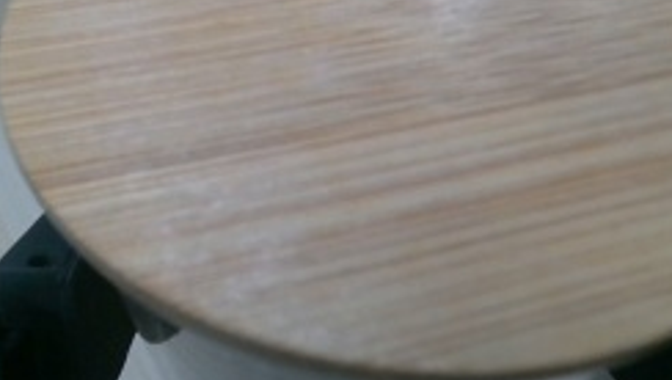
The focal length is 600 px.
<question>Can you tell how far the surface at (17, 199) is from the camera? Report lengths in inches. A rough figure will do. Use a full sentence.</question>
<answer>The z-distance from the camera to the surface at (17, 199) is 11 in.</answer>
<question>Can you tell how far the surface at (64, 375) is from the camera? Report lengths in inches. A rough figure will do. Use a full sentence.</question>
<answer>The z-distance from the camera to the surface at (64, 375) is 3 in.</answer>
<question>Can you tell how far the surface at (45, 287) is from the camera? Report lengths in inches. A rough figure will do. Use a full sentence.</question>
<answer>The z-distance from the camera to the surface at (45, 287) is 3 in.</answer>
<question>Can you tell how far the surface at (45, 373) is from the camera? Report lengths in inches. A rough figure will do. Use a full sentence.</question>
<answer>The z-distance from the camera to the surface at (45, 373) is 3 in.</answer>
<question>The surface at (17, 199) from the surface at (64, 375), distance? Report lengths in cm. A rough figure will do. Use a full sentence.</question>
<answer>The direct distance between the surface at (17, 199) and the surface at (64, 375) works out to 25 cm.</answer>
